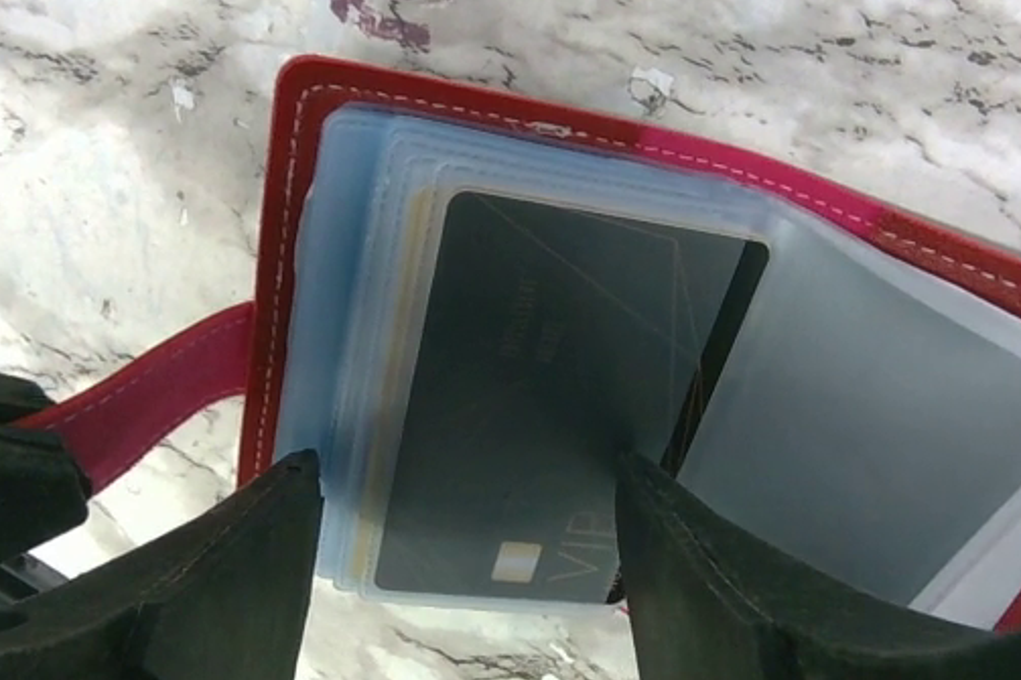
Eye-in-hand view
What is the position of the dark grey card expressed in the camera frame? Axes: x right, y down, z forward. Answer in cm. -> 1.2, -0.4, 13.8
